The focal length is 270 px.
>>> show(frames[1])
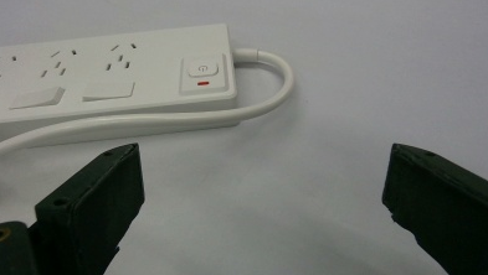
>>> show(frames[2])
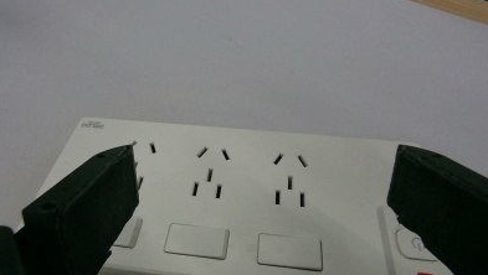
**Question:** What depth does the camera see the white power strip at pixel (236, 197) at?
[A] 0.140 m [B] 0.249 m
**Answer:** A

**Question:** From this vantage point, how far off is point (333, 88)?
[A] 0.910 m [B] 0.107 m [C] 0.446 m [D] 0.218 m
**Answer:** D

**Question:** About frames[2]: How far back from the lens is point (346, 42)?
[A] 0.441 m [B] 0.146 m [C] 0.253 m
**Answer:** C

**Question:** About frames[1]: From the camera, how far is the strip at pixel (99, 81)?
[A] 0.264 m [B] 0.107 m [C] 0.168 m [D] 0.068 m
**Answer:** C

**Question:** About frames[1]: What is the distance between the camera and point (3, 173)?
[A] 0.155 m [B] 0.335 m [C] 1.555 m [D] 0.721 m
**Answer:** A

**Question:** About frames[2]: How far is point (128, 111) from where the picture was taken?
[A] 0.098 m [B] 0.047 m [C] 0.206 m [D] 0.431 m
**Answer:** C

